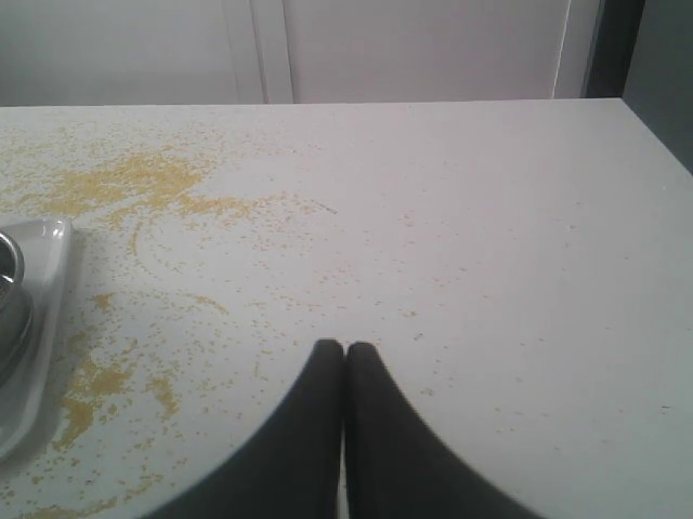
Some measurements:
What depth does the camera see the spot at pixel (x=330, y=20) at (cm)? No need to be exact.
88 centimeters
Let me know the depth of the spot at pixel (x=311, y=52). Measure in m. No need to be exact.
0.91 meters
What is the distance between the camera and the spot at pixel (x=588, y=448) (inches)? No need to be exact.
12 inches
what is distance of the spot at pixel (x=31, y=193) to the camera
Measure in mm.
559 millimeters
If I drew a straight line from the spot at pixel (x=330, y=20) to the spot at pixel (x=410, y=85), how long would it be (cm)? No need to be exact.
18 centimeters
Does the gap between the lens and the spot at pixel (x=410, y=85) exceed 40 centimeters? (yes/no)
yes
